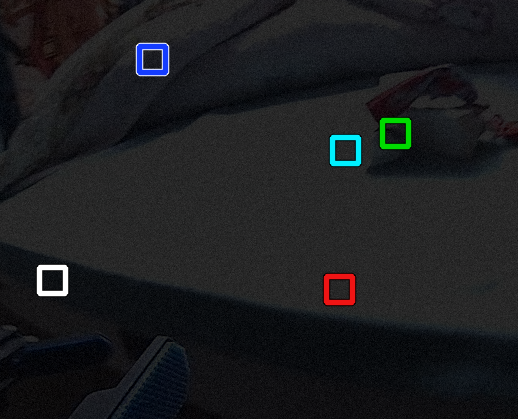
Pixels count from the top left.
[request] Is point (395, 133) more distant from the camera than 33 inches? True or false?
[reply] false
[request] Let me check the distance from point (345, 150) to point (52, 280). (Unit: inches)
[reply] 12.1 inches
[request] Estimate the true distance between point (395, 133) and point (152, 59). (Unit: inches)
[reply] 19.0 inches
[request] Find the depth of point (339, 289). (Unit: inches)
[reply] 9.8 inches
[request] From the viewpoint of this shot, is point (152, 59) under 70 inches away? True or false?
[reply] true
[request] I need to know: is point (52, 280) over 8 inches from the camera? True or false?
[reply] true
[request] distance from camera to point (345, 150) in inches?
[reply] 17.3 inches
